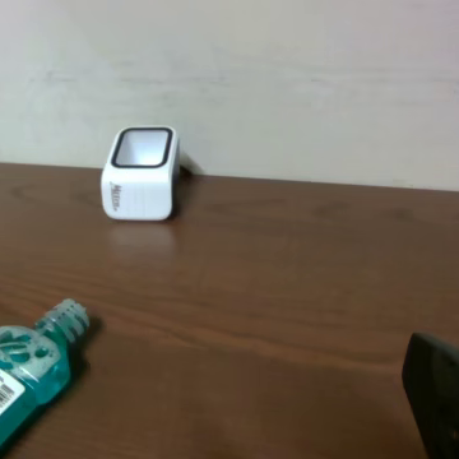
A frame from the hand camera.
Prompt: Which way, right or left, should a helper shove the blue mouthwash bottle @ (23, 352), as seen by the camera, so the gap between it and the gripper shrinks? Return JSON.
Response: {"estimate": "right"}

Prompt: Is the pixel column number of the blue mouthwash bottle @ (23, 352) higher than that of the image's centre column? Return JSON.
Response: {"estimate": "no"}

